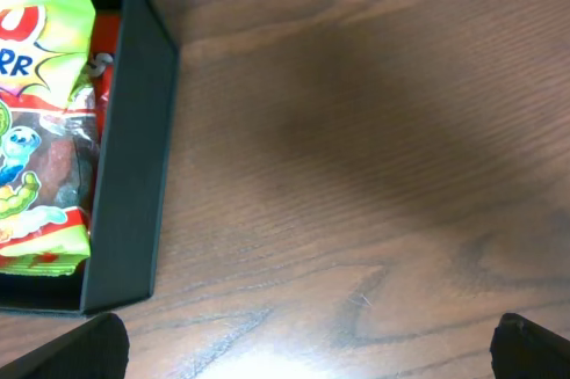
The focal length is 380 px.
In the gripper's forward direction, the gap from the tips to the Haribo bag at (17, 125) measures 10.7 cm.
Relative to the jaws, the side-to-side position of the Haribo bag at (17, 125) is 14.1 cm to the left.
To line up on the Haribo bag at (17, 125), the camera view shows the gripper should go up.
